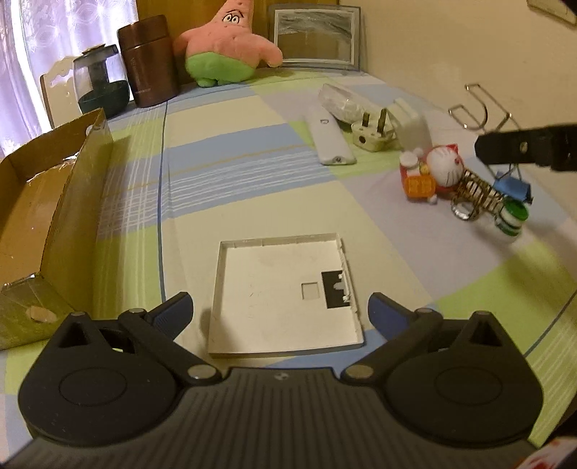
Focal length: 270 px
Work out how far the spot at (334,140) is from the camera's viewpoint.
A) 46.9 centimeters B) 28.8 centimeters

B) 28.8 centimeters

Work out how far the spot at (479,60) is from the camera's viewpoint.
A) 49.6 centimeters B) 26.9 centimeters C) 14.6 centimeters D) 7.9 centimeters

B) 26.9 centimeters

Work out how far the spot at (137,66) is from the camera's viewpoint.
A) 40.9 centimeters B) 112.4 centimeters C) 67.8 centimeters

A) 40.9 centimeters

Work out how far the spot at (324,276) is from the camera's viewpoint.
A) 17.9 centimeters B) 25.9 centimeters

A) 17.9 centimeters

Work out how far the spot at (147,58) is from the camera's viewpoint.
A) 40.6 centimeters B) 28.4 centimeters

A) 40.6 centimeters

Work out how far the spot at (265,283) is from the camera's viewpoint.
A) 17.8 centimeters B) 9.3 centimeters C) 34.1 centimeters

A) 17.8 centimeters

